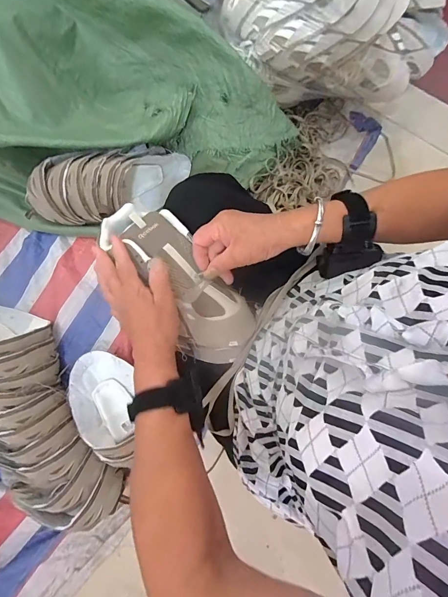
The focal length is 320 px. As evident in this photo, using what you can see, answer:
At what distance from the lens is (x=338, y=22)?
64.8 centimetres

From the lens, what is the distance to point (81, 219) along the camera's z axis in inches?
30.28

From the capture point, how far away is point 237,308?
1.320 ft

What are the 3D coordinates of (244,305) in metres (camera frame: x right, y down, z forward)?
(0.024, 0.008, 0.414)

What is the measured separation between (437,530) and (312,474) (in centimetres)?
8.2

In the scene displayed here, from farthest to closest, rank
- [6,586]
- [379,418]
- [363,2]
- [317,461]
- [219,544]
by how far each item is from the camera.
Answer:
[6,586] → [363,2] → [219,544] → [317,461] → [379,418]

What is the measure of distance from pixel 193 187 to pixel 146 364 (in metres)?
0.249

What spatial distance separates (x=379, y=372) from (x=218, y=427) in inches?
10.25

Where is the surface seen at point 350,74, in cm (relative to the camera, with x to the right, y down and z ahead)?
(28.7, -52.0, 74.4)

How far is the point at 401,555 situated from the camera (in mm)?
164

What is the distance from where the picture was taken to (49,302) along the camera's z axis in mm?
778

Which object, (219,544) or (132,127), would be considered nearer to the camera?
(219,544)

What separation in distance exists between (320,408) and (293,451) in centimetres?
3.9

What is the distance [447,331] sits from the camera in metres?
0.214

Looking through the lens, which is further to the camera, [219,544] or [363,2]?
[363,2]

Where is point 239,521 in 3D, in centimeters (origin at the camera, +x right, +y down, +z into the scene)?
(3.2, 53.1, 79.0)

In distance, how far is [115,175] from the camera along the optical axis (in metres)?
0.692

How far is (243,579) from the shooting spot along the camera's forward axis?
9.38 inches

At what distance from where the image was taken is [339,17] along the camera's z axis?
63.9 centimetres

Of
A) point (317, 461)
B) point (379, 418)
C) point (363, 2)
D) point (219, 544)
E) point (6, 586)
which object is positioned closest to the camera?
point (379, 418)

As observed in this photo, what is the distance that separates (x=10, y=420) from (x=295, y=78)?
3.223 feet

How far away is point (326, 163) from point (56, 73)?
0.713 m

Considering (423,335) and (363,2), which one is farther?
(363,2)
